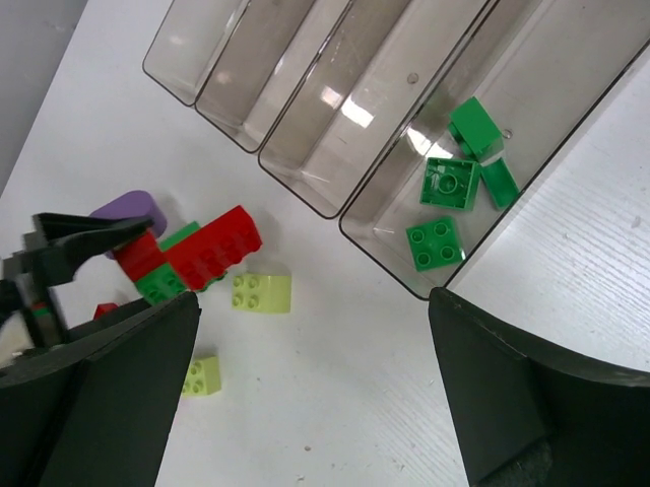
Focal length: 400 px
Query: Were this image turned on its side clockwise, would the green brick at (434, 240) be shown above or below the red plastic two-by-four lego brick at (201, 258)?
a: above b: below
Result: b
Query: With x increasing rightward in the image, would sorting the list [the thin green lego at (258, 293), the green brick at (434, 240)] by descending x leave it unchanged?
a: yes b: no
Result: b
Query: To back off from the red plastic two-by-four lego brick at (201, 258), should the gripper head right or left in the camera's view?
a: left b: right
Result: b
